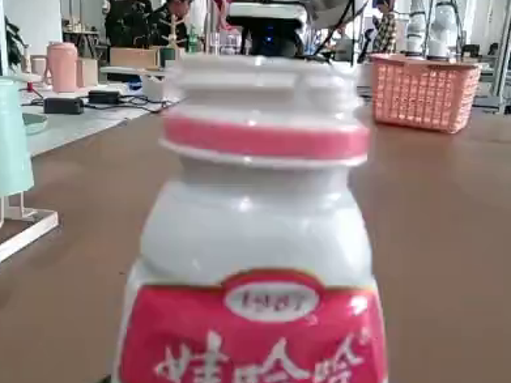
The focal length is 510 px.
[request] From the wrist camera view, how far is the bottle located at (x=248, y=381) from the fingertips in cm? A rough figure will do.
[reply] 8 cm
